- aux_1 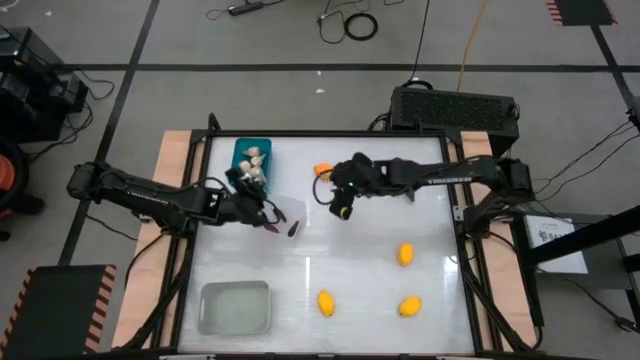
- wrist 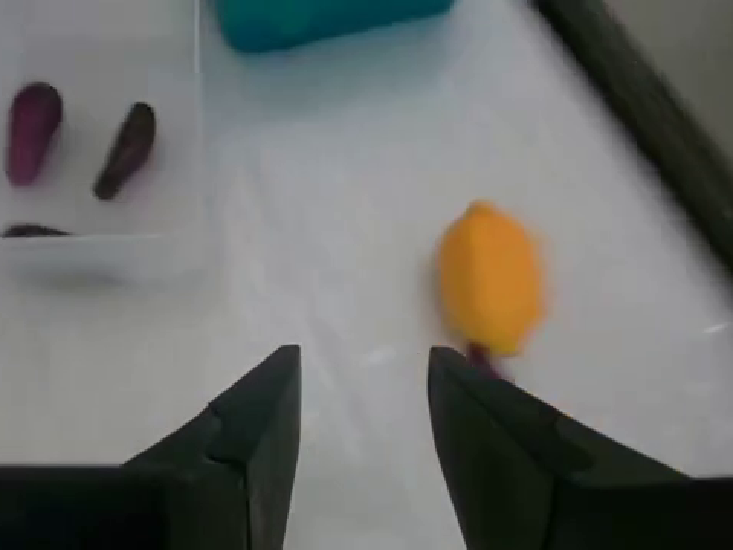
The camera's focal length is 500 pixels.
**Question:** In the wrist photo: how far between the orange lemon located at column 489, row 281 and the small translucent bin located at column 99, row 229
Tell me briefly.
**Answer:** They're about 208 mm apart.

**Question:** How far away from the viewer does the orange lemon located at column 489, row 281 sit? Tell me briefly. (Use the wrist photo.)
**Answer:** The depth is 239 mm.

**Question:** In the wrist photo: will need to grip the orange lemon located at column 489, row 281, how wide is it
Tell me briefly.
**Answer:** Somewhere near 62 mm.

